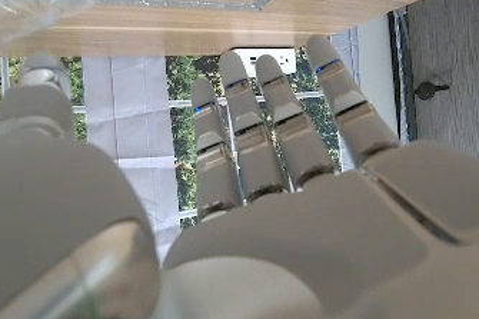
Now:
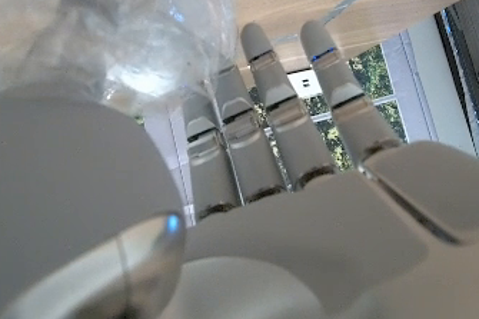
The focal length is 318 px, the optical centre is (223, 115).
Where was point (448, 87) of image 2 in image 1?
[388, 98]
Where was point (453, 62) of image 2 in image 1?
[397, 75]
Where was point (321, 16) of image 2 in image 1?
out of view
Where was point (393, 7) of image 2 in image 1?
out of view
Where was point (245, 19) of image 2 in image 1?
out of view
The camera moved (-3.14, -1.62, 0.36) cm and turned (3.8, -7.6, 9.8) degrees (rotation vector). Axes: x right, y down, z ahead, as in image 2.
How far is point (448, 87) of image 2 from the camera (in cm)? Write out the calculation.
Same point in image 1: (388, 98)
Lens distortion: small
With the camera's turn undone = (388, 98) rotated by (-3.8, 7.6, -9.8) degrees = (441, 85)
Parallax in x = 441 − 448 = -7 px, too small to triangulate
Depth by eye ≈ 162.9 cm
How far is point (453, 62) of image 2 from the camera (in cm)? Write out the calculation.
Same point in image 1: (397, 75)
Lens distortion: small
With the camera's turn undone = (397, 75) rotated by (-3.8, 7.6, -9.8) degrees = (446, 59)
Parallax in x = 446 − 453 = -7 px, too small to triangulate
Depth by eye ≈ 161.3 cm
